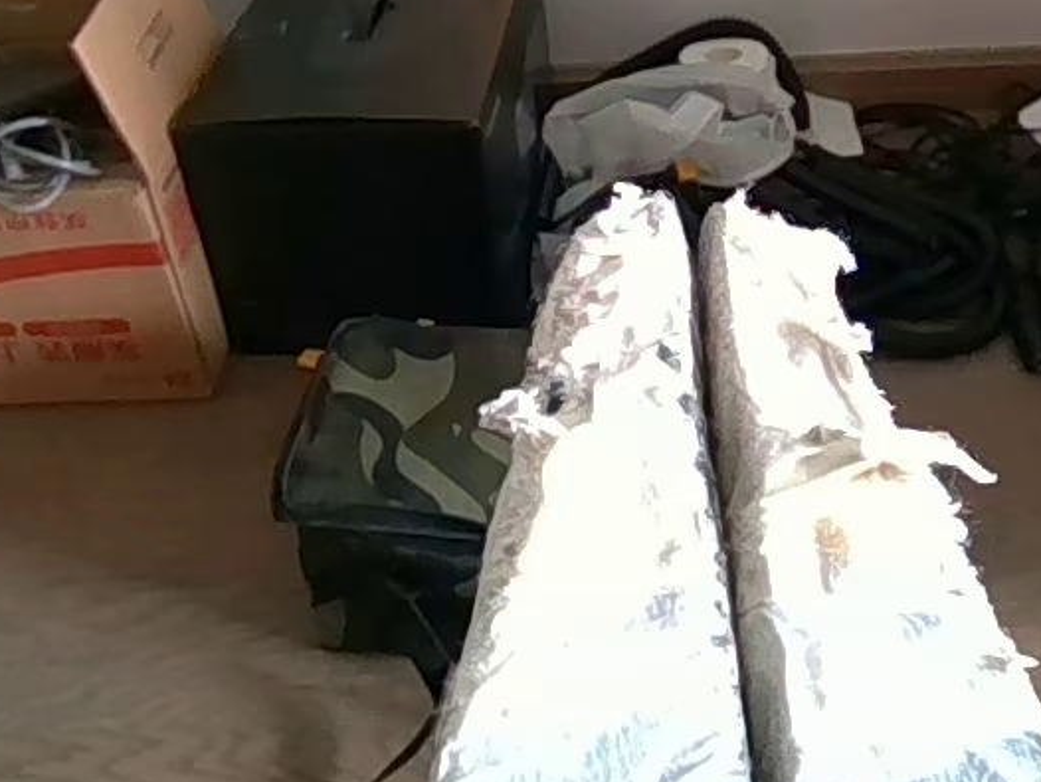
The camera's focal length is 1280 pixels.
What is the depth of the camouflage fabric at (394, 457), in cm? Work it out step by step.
True span ~ 23.6 cm
Opposite edges: (346, 649), (427, 328)
Span in pixels = sqrt((427 - 346)**2 + (649 - 328)**2) = 331 px
Depth = focal length * true span / span in pixels = 1280 * 23.6 / 331 = 91.3 cm
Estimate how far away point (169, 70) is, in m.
1.07
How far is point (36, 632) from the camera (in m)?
0.97
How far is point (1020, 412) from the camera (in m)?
1.07
